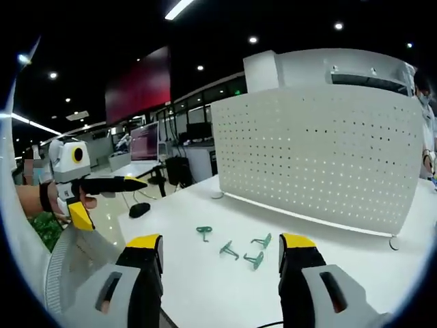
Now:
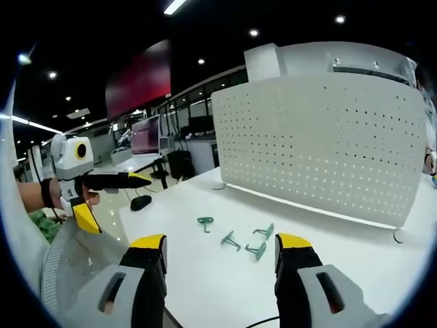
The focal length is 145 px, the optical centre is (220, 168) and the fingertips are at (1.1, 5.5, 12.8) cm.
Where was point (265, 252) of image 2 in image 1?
[262, 261]
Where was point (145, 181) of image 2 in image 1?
[140, 184]
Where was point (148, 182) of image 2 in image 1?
[144, 185]
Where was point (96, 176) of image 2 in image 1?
[93, 180]
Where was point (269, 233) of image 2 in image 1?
[266, 242]
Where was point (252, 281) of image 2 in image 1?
[250, 289]
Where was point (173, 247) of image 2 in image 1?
[172, 256]
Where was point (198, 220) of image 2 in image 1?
[197, 229]
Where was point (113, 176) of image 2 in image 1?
[110, 180]
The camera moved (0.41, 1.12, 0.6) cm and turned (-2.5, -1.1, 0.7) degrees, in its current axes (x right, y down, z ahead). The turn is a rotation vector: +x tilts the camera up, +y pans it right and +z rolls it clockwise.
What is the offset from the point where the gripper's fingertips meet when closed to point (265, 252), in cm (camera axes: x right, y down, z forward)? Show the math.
Match in image 1: (262, 261)
Lens distortion: too large to triangulate
Depth by eye ≈ 25.5 cm
Right of the camera ≈ 9.3 cm
Down from the camera ≈ 17.4 cm
Offset = (right, down, depth) - fingertips = (9.3, 17.4, 25.5) - (1.1, 5.5, 12.8) = (8.2, 11.9, 12.7) cm
Between the fingers? no
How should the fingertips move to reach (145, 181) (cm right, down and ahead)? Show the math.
Match in image 1: (140, 184)
Lens distortion: too large to triangulate
Depth by eye ≈ 24.2 cm
Right of the camera ≈ -14.1 cm
Down from the camera ≈ 2.3 cm
Offset = (right, down, depth) - fingertips = (-14.1, 2.3, 24.2) - (1.1, 5.5, 12.8) = (-15.2, -3.2, 11.4) cm
Between the fingers? no
